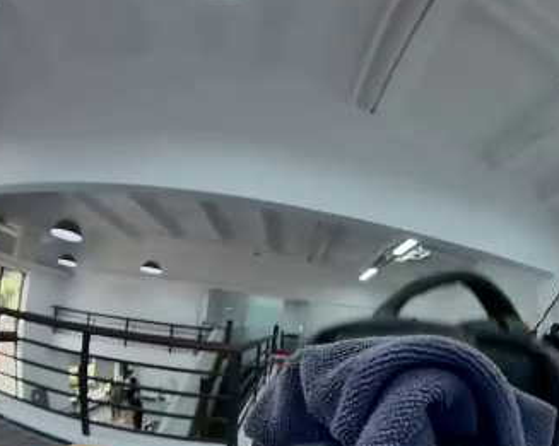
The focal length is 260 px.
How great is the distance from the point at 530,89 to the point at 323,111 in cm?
197.1

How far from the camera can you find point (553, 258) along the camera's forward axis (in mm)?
1983

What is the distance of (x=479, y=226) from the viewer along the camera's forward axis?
216.0 centimetres

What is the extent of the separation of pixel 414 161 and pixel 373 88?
2.707 ft

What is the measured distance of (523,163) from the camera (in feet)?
7.155

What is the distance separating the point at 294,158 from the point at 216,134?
752 millimetres

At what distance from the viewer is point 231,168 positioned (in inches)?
95.36

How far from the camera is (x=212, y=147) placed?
2510mm

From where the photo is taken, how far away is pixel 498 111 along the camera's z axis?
2.024 meters

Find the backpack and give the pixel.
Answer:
[532, 366]

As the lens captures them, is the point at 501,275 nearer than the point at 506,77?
No

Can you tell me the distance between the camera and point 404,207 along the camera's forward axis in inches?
88.48

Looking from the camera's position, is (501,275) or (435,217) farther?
(501,275)

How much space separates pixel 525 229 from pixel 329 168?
236.3 centimetres

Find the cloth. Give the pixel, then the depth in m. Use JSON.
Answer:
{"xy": [404, 417], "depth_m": 0.057}

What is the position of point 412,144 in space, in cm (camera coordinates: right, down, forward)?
(129.2, -89.2, 252.0)

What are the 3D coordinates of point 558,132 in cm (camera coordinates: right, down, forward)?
(252.4, -119.0, 166.0)

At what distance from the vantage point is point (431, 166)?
2427 mm
